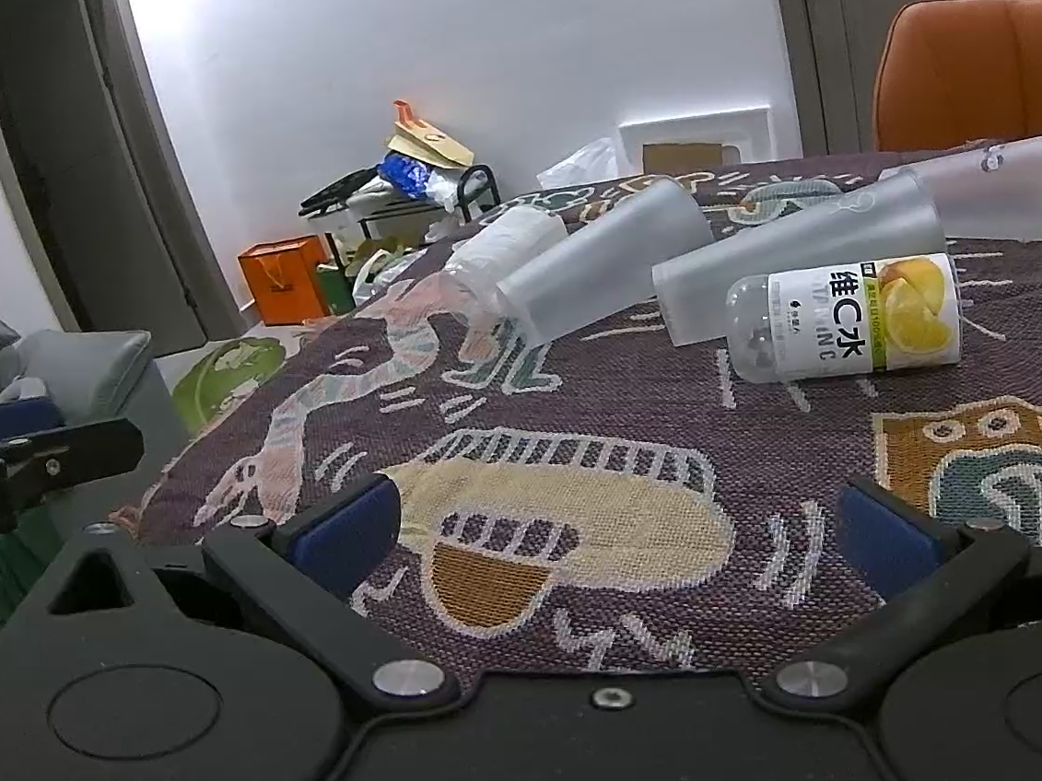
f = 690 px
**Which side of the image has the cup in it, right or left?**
right

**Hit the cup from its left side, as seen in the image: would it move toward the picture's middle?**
no

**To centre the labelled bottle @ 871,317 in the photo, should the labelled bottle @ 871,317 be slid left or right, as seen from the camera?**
left

